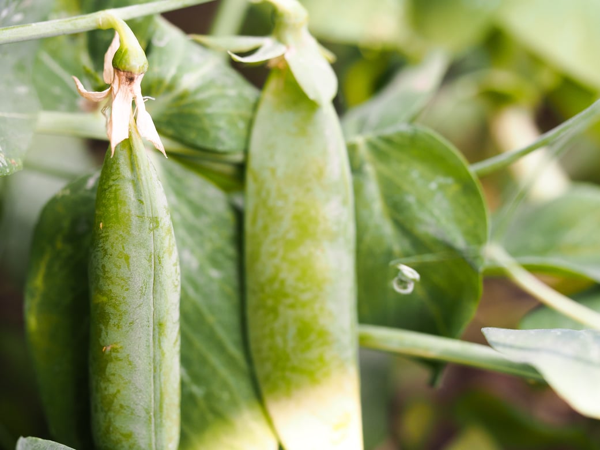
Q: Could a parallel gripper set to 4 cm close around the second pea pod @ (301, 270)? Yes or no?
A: Yes
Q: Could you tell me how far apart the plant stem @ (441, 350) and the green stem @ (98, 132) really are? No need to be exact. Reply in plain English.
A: The 3D distance between the plant stem @ (441, 350) and the green stem @ (98, 132) comes to 7 cm.
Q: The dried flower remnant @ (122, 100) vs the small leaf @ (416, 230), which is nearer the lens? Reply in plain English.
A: Of the dried flower remnant @ (122, 100) and the small leaf @ (416, 230), the one in front from the camera's view is the dried flower remnant.
